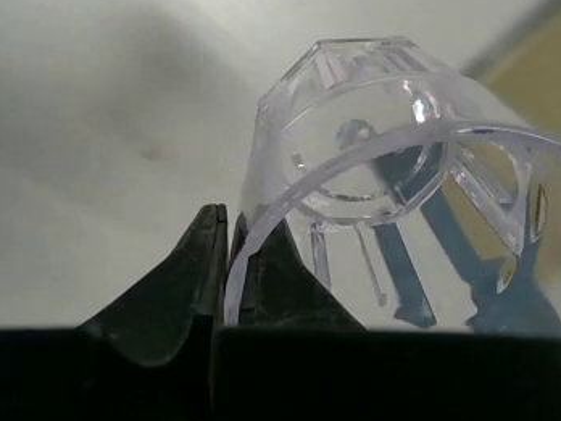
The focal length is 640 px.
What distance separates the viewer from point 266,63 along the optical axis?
1.037 feet

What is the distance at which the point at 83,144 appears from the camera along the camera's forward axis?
0.296 metres

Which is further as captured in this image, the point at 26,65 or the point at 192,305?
the point at 26,65

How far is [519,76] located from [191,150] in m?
0.206

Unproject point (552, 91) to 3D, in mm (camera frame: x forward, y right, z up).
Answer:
(394, 170, 75)

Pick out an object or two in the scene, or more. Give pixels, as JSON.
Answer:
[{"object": "glass", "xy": [442, 186]}]

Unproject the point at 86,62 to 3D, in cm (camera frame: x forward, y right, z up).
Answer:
(28.2, -8.9, 6.8)

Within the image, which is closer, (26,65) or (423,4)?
(26,65)

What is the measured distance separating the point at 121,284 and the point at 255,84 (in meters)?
0.125

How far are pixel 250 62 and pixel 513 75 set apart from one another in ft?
0.553

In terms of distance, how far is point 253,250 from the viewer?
0.113 metres

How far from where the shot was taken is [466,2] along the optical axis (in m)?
0.348

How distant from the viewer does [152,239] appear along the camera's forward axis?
1.080 ft

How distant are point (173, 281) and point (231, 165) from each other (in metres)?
0.235

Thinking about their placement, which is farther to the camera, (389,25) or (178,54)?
(389,25)

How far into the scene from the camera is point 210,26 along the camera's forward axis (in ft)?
0.976

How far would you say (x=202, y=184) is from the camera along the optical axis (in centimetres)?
32.8

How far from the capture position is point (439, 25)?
0.346 m
